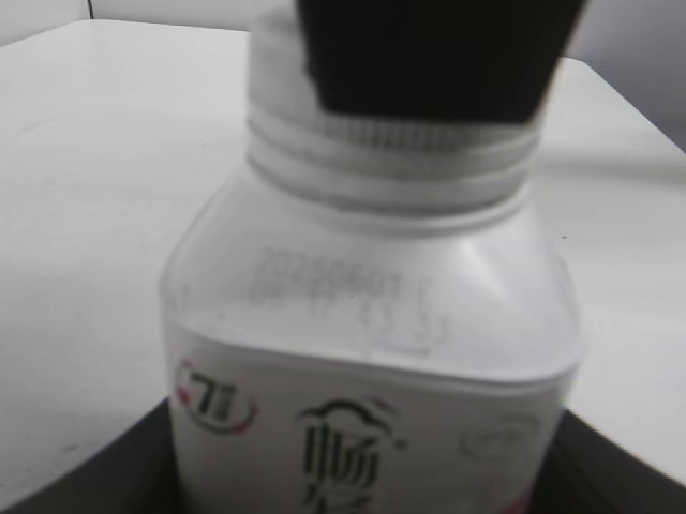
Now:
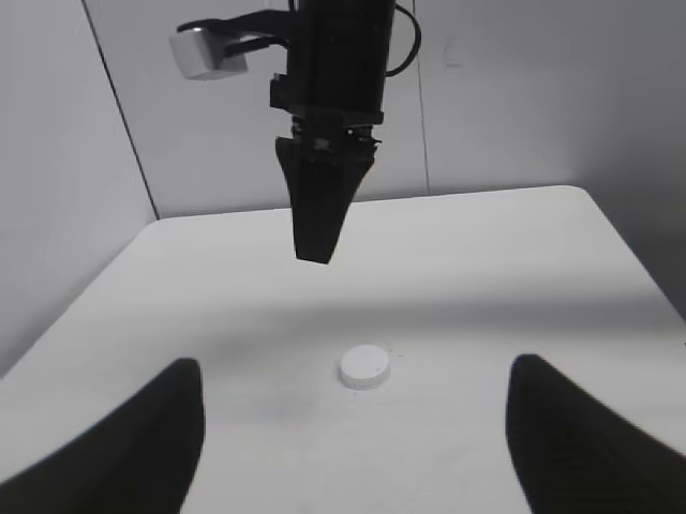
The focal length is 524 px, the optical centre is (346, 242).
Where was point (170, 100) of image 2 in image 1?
out of view
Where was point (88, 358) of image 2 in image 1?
out of view
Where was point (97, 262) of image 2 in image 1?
out of view
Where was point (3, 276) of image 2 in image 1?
out of view
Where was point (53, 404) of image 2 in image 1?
out of view
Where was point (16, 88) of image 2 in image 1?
out of view
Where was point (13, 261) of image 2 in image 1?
out of view
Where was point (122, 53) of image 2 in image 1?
out of view
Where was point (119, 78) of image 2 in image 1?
out of view
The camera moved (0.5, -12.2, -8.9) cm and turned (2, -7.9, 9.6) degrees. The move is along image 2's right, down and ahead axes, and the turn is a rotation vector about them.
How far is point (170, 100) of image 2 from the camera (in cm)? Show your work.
Match in image 1: out of view, so can't triangulate
Estimated depth ≈ 72.1 cm
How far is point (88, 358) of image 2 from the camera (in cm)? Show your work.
Match in image 1: out of view, so can't triangulate
Estimated depth ≈ 48.0 cm
